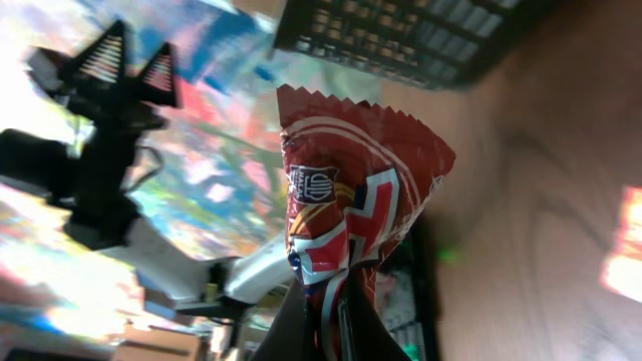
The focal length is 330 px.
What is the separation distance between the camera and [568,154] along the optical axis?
0.956ft

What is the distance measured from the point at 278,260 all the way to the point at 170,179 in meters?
1.05

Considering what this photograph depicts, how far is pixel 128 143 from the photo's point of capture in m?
0.37

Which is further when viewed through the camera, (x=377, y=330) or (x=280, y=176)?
(x=280, y=176)

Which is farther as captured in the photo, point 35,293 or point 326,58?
point 35,293

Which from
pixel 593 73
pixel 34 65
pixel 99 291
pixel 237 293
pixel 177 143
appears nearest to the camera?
pixel 593 73

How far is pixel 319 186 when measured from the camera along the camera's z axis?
0.270 feet

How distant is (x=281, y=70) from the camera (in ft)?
3.03

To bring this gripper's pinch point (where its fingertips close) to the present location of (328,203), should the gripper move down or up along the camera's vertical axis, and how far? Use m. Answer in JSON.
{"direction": "up", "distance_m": 0.029}

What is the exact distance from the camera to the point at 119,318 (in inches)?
112.58

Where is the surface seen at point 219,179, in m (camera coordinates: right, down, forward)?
(-0.403, 0.003, 1.328)

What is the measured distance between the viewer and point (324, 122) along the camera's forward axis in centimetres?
8.9

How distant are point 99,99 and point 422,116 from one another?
464 mm

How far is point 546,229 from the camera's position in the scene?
0.29 metres

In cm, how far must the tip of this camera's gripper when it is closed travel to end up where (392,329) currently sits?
36.6

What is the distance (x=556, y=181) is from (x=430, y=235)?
17.5 cm

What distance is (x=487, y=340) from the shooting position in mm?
310

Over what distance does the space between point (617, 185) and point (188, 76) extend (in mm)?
983

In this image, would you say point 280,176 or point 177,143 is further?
point 280,176

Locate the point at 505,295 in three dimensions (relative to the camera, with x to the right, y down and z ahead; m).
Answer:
(0.178, 0.111, 0.308)

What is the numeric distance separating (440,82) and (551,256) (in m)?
0.26

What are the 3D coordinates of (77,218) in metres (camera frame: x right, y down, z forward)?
(-0.289, 0.047, 0.387)

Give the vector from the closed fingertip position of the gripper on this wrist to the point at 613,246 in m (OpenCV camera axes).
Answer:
(0.217, 0.014, 0.142)

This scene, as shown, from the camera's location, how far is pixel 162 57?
1.314 feet

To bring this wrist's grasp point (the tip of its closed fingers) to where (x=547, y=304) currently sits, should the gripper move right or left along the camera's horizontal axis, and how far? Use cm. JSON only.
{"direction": "right", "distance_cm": 19.1}

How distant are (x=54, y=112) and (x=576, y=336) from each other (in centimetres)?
134.9

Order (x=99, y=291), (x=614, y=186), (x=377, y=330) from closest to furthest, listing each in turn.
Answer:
(x=377, y=330) → (x=614, y=186) → (x=99, y=291)
